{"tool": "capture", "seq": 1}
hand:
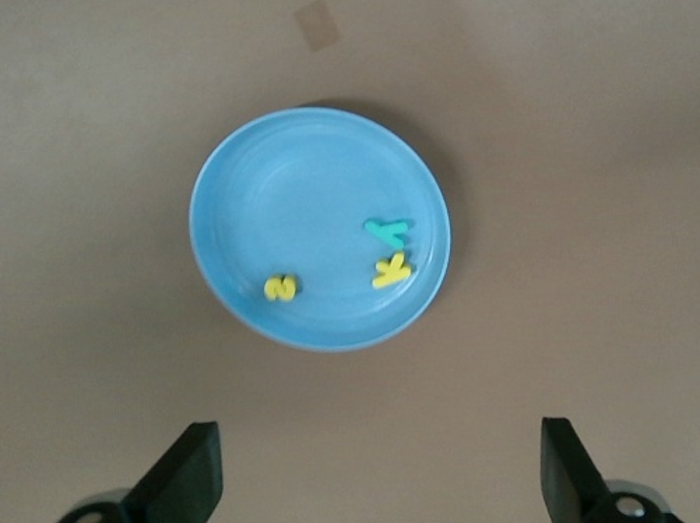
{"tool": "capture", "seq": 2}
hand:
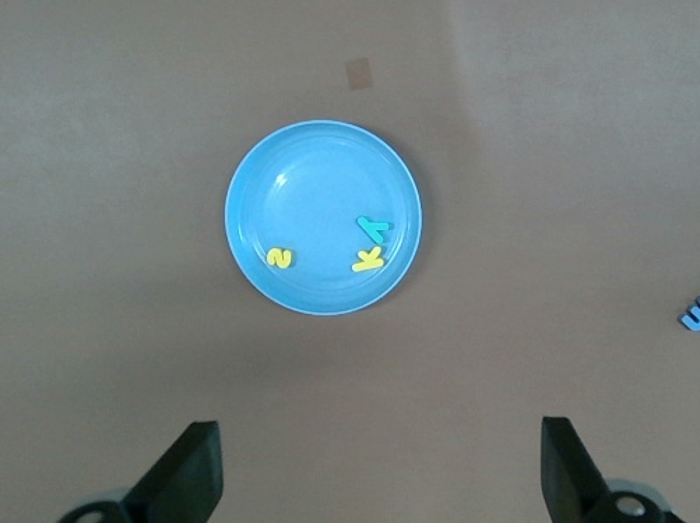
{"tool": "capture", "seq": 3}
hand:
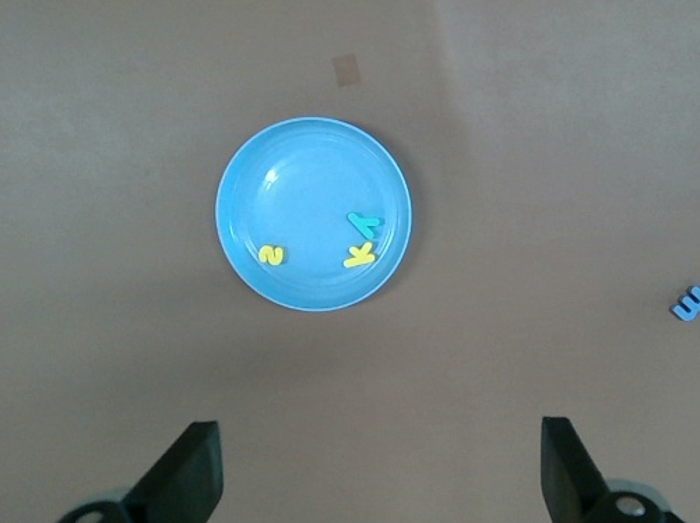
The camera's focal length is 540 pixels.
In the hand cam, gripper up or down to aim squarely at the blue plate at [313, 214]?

up

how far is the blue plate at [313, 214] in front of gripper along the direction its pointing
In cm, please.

41

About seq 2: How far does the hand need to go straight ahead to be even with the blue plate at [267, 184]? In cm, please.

40

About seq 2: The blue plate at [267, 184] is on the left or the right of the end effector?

left

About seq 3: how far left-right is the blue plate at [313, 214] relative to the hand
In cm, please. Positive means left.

10

